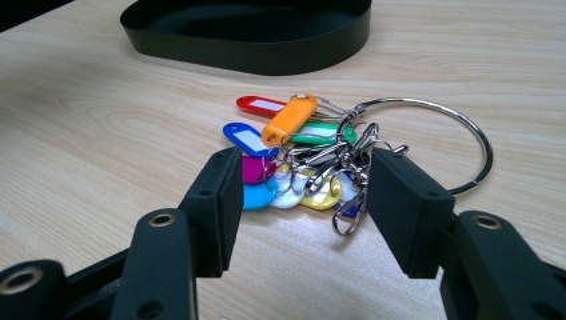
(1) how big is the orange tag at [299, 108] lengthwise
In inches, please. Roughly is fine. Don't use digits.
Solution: two inches
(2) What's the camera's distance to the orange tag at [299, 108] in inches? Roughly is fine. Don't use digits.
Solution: eight inches
